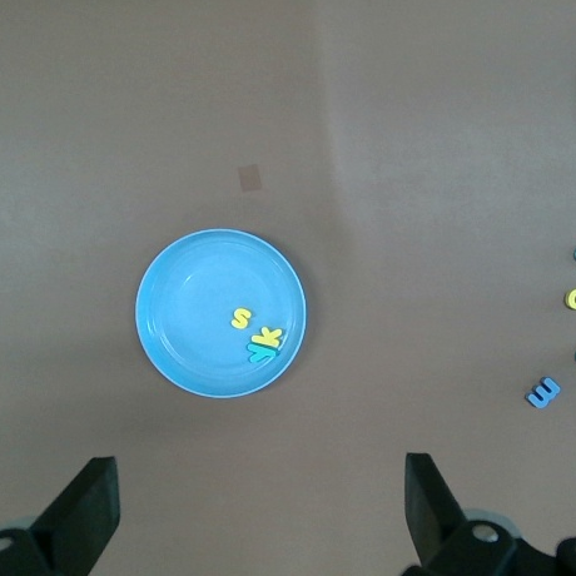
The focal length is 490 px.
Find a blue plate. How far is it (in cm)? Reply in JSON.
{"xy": [222, 314], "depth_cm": 58.1}
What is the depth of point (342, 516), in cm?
60.3
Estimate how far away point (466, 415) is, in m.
0.593
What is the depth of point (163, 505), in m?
0.603
